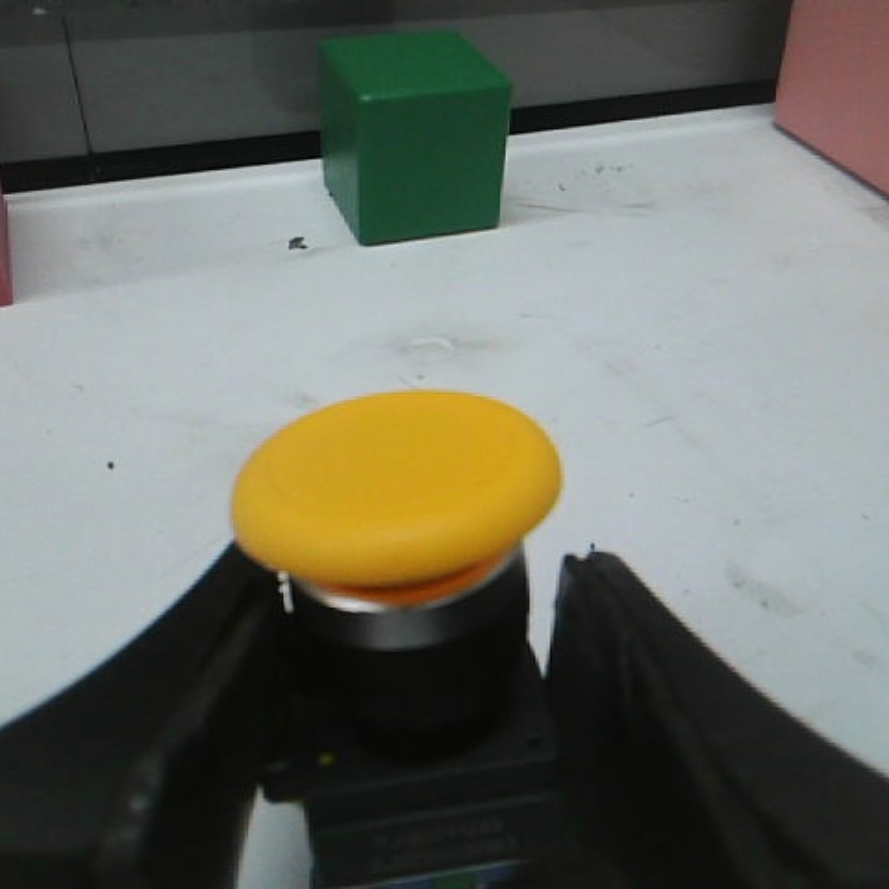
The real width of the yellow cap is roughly thirty-seven millimetres.
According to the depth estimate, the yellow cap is one hundred one millimetres from the camera.
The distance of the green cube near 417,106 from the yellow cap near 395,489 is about one hundred ninety-two millimetres.
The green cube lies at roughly two hundred sixty-seven millimetres from the camera.
